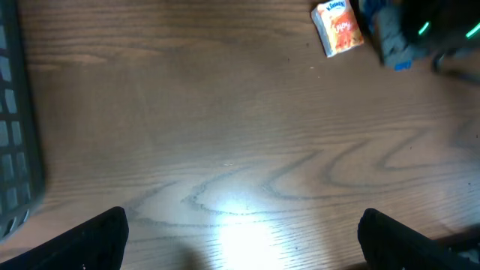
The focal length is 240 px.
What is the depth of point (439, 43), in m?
0.224
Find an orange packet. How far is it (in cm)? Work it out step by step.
Pixel: (332, 14)
Edge pixels: (319, 32), (354, 18)
Size in pixels = √((354 - 319)² + (32 - 18)²) = 38 px
Physical size ≈ 5.2 cm
Distance from the camera = focal length · physical size / size in pixels = 240 · 5.2 / 38 = 32.8 cm
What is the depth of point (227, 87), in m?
0.354
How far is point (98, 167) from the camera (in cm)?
33.5
